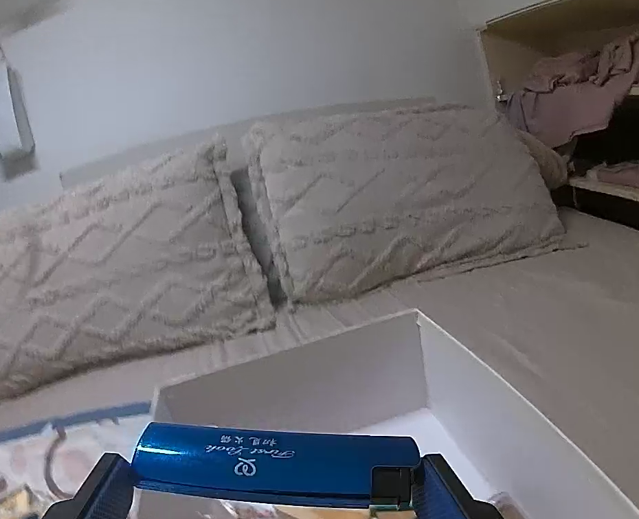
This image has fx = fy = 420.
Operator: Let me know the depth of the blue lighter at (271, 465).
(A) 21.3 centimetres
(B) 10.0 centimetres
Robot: (B) 10.0 centimetres
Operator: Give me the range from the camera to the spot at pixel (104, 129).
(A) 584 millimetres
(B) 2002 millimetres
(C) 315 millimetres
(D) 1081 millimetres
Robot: (D) 1081 millimetres
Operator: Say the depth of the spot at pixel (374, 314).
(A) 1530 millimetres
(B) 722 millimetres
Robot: (B) 722 millimetres
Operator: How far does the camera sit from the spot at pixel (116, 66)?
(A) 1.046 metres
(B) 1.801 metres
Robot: (A) 1.046 metres
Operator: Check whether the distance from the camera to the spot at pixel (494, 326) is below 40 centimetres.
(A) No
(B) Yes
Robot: (A) No
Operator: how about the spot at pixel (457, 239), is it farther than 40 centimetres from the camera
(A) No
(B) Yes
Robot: (B) Yes
